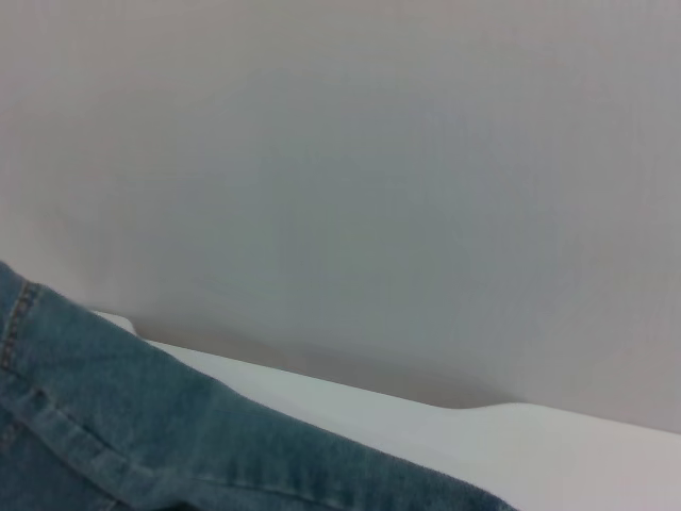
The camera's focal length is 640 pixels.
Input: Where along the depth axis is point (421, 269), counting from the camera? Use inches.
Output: 16.6 inches
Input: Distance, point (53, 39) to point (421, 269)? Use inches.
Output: 12.1 inches
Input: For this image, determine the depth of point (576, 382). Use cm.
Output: 41.3 centimetres
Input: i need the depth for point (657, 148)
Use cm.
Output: 32.5 centimetres
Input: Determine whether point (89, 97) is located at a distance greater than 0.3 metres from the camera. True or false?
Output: true
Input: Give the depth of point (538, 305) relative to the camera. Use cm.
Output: 39.8 centimetres
